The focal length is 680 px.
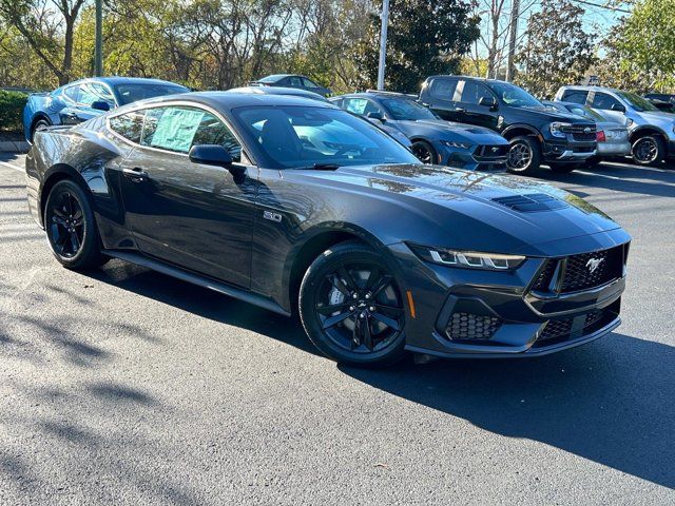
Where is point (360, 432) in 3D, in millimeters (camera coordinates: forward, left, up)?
(3270, -108, -859)

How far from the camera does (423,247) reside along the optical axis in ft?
11.7

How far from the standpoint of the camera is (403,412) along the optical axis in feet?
11.5

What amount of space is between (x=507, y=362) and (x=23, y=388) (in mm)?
2757

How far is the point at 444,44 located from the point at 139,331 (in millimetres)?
24412

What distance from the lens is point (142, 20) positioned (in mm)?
31078

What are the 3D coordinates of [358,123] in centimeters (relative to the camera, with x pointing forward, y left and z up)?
(532, -16, 100)

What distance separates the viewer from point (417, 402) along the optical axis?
3617mm

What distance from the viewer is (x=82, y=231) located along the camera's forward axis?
5555 millimetres

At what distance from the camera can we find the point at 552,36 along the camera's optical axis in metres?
30.1

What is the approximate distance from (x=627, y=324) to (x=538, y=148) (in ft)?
29.0

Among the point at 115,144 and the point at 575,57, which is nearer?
the point at 115,144

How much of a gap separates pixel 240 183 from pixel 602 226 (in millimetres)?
2207

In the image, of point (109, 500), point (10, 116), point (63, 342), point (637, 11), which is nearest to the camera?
point (109, 500)

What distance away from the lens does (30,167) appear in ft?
19.9

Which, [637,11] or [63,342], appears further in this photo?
[637,11]

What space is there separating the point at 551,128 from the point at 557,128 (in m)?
0.13

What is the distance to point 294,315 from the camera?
4.48 metres

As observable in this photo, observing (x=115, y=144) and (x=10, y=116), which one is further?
(x=10, y=116)

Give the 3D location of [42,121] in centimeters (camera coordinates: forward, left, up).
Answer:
(1169, 503, 224)

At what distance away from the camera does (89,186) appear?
534 cm

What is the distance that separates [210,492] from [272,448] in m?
0.42

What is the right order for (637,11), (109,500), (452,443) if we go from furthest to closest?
(637,11), (452,443), (109,500)
